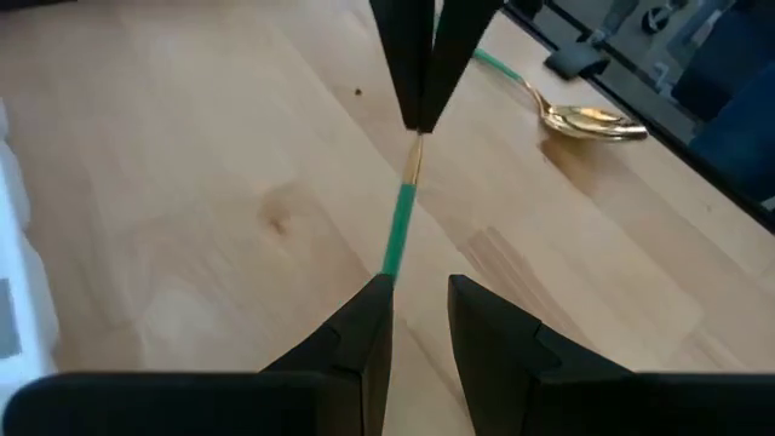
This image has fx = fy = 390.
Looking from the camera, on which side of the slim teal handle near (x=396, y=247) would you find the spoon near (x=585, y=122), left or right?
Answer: right
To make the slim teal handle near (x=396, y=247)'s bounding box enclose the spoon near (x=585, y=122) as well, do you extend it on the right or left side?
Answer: right
